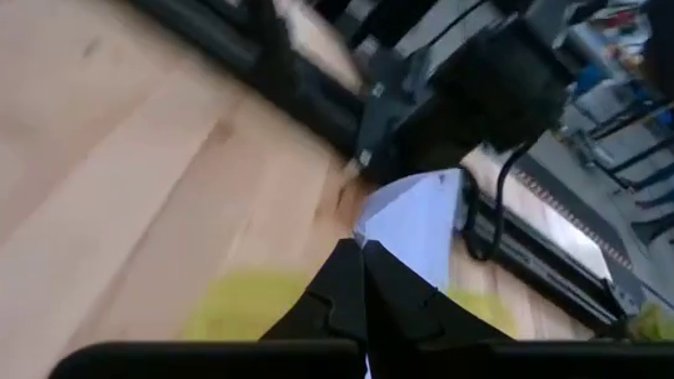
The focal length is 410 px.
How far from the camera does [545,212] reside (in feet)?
1.79

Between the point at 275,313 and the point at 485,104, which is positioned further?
the point at 485,104

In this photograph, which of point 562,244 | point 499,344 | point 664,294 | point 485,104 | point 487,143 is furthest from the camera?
point 664,294

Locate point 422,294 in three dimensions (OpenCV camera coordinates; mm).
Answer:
(15, 19, 74)

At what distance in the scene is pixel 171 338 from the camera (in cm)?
18.7

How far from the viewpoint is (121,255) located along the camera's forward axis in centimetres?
19.2

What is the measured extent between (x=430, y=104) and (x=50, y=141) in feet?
0.84

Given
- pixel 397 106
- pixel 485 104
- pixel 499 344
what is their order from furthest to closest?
pixel 397 106 → pixel 485 104 → pixel 499 344

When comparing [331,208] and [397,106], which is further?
[397,106]

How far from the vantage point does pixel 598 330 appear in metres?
0.44

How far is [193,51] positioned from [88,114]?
10.2 cm

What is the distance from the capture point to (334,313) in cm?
6.6

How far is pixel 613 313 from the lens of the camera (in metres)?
0.45

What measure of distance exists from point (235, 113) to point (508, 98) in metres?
0.19

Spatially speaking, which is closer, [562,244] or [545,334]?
[545,334]

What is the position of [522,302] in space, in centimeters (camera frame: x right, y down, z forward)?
(17.7, 10.8, 39.3)

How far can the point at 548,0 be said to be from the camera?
290mm

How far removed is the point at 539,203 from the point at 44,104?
0.55 meters

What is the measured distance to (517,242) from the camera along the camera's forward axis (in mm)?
413

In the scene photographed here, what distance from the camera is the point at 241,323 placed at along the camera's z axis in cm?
21.0

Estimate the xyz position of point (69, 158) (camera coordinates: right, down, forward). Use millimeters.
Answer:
(-137, -16, 200)

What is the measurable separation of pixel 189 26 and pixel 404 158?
19.7 centimetres

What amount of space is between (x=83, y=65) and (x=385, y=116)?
229 millimetres
